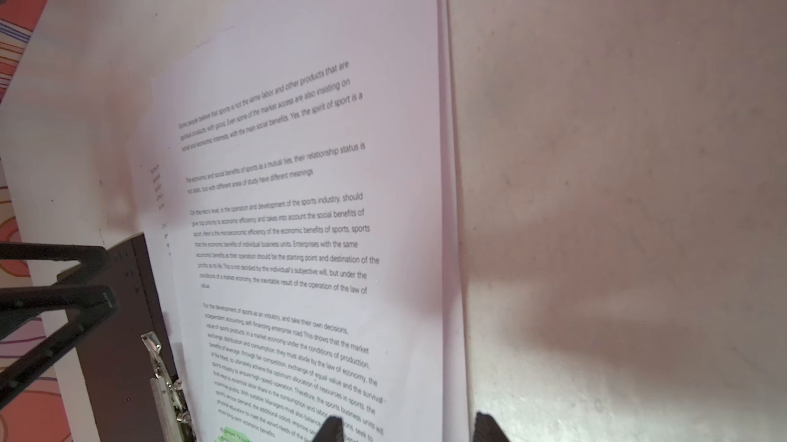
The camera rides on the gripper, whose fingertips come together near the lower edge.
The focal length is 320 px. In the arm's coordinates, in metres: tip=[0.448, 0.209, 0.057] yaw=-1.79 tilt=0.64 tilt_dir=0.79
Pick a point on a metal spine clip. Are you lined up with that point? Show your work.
Metal spine clip: at (175, 411)
Where the gripper would land if lowered straight down: (454, 374)
Gap right in the picture ≈ -0.212 m
Gap up in the picture ≈ -0.080 m
Picture right, in the arm's axes = (cos(yaw), sin(yaw)) = (cos(-1.79), sin(-1.79)) = (-0.217, -0.976)
Picture up, in the arm's axes = (-sin(yaw), cos(yaw)) = (0.976, -0.217)
Move = gap right × picture right + gap up × picture up = -0.212 × (-0.217, -0.976) + (-0.080) × (0.976, -0.217) = (-0.032, 0.224) m
New position = tip + move = (0.448, 0.209) + (-0.032, 0.224) = (0.416, 0.433) m
Distance to move = √((-0.032)² + 0.224²) = 0.226 m
Lined up (within 0.02 m)? 0.226 ≥ 0.02, so no
